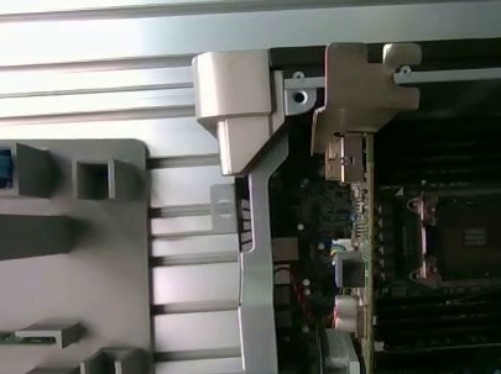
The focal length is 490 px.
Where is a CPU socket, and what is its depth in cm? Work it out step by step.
Pixel: (471, 227)
Opposite edges: (467, 190), (472, 282)
Span in the image = sqrt((472 - 467)**2 + (282 - 190)**2) = 92 px
Actual span ~ 7.2 cm
Distance from the camera = focal length * actual span / span in the image = 490 * 7.2 / 92 = 38.3 cm
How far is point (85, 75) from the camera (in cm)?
38.4
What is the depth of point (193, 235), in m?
0.40
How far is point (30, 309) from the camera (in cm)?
39.3
